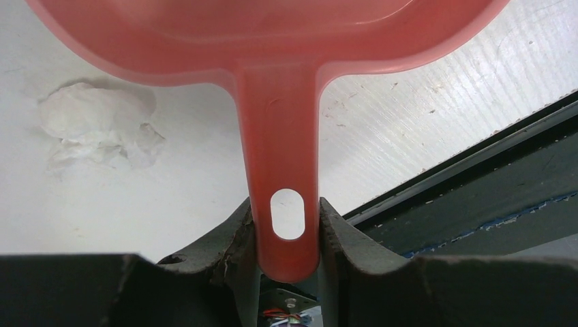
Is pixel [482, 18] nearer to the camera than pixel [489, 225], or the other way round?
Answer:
pixel [482, 18]
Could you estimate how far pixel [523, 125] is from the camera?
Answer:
around 16.7 centimeters
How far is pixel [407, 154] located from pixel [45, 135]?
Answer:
around 21.6 centimeters
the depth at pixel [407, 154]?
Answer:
around 18.2 centimeters
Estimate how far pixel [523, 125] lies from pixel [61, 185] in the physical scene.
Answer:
around 30.0 centimeters
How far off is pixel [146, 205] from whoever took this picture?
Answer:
around 22.1 centimeters
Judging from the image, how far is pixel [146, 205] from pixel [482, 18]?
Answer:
around 22.6 centimeters
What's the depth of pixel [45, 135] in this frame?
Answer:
around 17.1 centimeters
